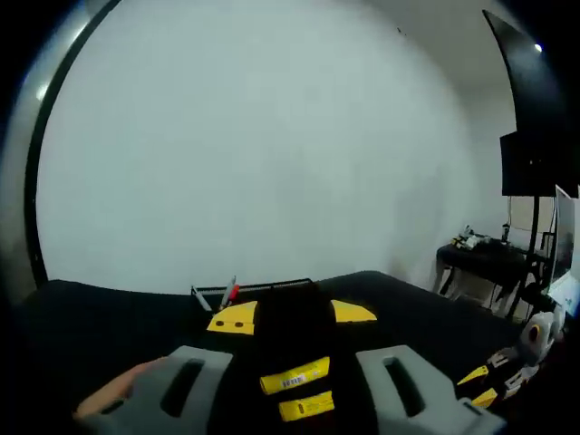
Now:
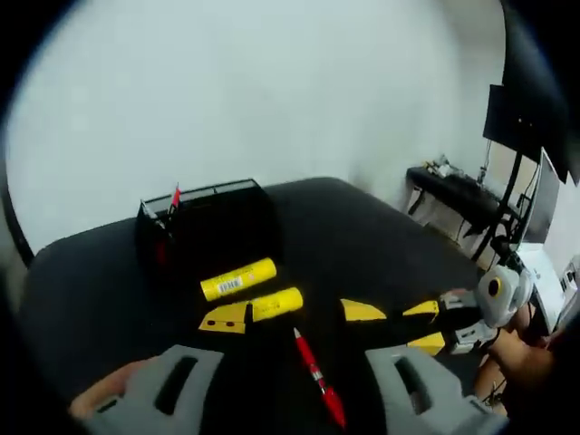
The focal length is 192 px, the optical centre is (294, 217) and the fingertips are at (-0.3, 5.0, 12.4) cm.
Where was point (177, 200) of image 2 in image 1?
[235, 292]
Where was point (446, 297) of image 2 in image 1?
[493, 359]
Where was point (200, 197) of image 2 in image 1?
[257, 290]
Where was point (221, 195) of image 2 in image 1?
[277, 288]
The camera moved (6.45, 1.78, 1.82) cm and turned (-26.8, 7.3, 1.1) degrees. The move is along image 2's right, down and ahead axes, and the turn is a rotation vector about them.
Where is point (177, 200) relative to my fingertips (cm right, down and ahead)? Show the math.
Match in image 1: (235, 292)
Lens distortion: too large to triangulate
Depth ≈ 26.7 cm
Right of the camera ≈ -18.9 cm
Down from the camera ≈ -2.6 cm
Offset = (right, down, depth) − fingertips = (-18.9, -2.6, 26.7) − (-0.3, 5.0, 12.4) = (-18.6, -7.6, 14.3) cm
If I closed now, would that point be between the fingertips? no
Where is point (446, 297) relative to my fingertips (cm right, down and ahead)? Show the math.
Match in image 1: (493, 359)
Lens distortion: too large to triangulate
Depth ≈ 19.3 cm
Right of the camera ≈ 21.9 cm
Down from the camera ≈ 11.6 cm
Offset = (right, down, depth) − fingertips = (21.9, 11.6, 19.3) − (-0.3, 5.0, 12.4) = (22.2, 6.6, 6.9) cm
If I closed now, would that point be between the fingertips? no
